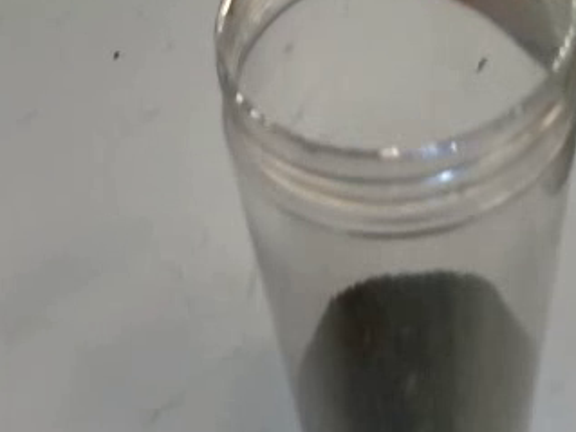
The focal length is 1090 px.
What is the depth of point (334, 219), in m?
0.187
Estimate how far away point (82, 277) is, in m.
0.400
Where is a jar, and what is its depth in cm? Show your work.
Pixel: (398, 37)
Endpoints: (246, 218), (560, 218)
Size in pixels = 560 - 246 = 314 px
Physical size: about 6.0 cm
Distance = focal length * physical size / size in pixels = 1090 * 6.0 / 314 = 20.8 cm
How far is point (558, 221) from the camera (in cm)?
21.5
